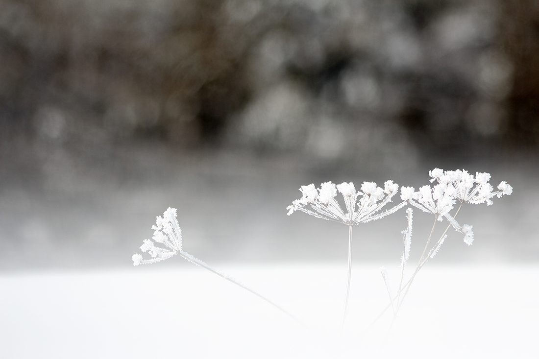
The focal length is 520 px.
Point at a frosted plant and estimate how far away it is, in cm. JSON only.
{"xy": [173, 247], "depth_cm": 34.5}
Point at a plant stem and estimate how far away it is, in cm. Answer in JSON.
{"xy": [236, 283], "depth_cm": 33.5}
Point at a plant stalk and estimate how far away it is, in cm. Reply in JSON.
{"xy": [349, 275], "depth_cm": 34.8}
